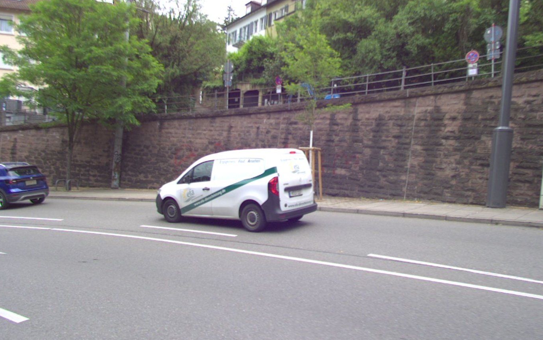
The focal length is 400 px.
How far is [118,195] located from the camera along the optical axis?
17161 mm

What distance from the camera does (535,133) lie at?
11582 mm

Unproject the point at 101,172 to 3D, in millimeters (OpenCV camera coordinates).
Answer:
(-9007, 171, 21311)

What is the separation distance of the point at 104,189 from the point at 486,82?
17970 millimetres

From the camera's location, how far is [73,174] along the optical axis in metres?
21.7

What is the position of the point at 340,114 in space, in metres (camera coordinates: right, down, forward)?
(2.79, -2.16, 15.85)

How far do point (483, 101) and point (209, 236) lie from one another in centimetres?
995

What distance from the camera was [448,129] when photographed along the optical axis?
13303 millimetres

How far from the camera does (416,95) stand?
558 inches

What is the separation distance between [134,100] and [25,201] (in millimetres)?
6245

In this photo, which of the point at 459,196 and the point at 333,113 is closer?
the point at 459,196

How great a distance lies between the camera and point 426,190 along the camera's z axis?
13.4m

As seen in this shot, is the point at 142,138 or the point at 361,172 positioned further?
the point at 142,138

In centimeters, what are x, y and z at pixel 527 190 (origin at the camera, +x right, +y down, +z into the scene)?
(761, 59, 1150)

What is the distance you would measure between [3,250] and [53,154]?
16085mm

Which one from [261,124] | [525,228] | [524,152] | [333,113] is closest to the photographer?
[525,228]

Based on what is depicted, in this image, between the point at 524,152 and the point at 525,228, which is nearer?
the point at 525,228

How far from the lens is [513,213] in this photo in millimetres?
9546

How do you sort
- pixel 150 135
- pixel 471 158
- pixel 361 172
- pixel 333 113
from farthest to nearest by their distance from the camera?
pixel 150 135, pixel 333 113, pixel 361 172, pixel 471 158

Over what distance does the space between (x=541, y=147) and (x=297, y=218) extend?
829 centimetres

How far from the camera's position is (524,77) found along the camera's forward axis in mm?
11965

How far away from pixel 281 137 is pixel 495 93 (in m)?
8.29

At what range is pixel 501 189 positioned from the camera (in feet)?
36.9
